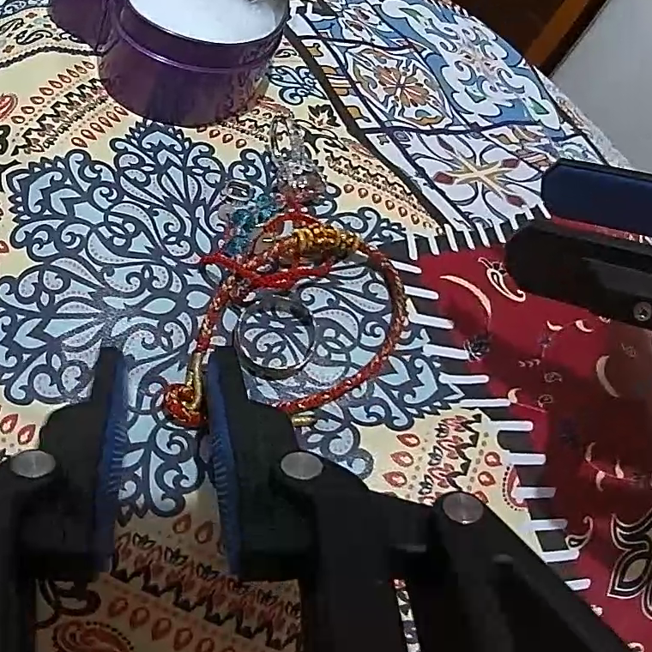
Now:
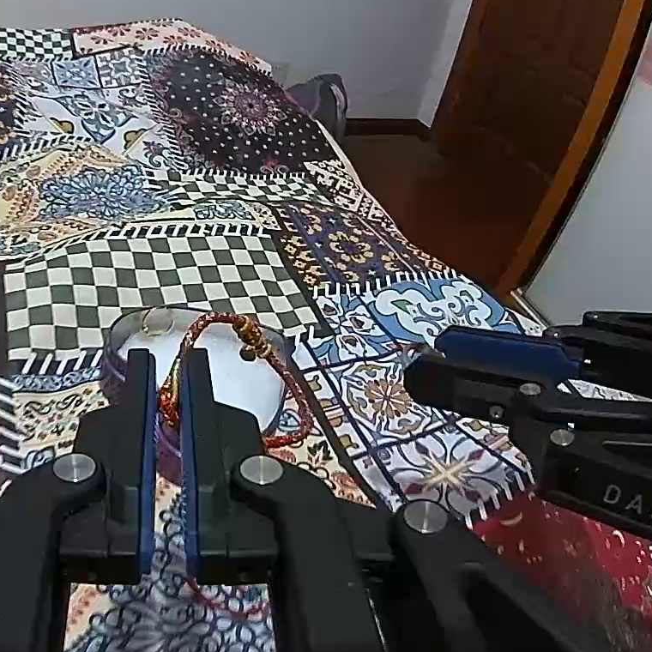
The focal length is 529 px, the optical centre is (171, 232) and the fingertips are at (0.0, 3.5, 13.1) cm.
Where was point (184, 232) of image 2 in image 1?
out of view
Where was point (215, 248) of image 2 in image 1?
out of view
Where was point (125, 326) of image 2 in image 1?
out of view
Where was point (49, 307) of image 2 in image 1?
out of view
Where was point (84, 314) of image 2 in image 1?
out of view
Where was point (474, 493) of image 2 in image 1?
[516, 198]
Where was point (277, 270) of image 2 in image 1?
out of view
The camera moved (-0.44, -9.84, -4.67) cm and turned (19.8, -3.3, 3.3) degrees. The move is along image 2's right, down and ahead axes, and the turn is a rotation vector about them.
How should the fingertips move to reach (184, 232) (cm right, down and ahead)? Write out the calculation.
Same point in image 1: out of view, so can't triangulate
Depth by eye ≈ 39.1 cm
Right of the camera = (x - centre x) · depth / focal length = (184 - 171) · 39.1 / 529 = 1.0 cm
Down from the camera = (y - centre y) · depth / focal length = (232 - 232) · 39.1 / 529 = 0.0 cm
From the fingertips = (right, down, depth) - fingertips = (1.0, 0.0, 39.1) - (0.0, 3.5, 13.1) = (1.0, -3.5, 26.0) cm
If I closed now, would that point be between the fingertips? no
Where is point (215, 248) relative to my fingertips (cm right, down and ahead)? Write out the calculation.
Same point in image 1: out of view, so can't triangulate
Depth by eye ≈ 38.4 cm
Right of the camera = (x - centre x) · depth / focal length = (215 - 171) · 38.4 / 529 = 3.2 cm
Down from the camera = (y - centre y) · depth / focal length = (248 - 232) · 38.4 / 529 = 1.2 cm
From the fingertips = (right, down, depth) - fingertips = (3.2, 1.2, 38.4) - (0.0, 3.5, 13.1) = (3.2, -2.3, 25.3) cm
If I closed now, would that point be between the fingertips? no
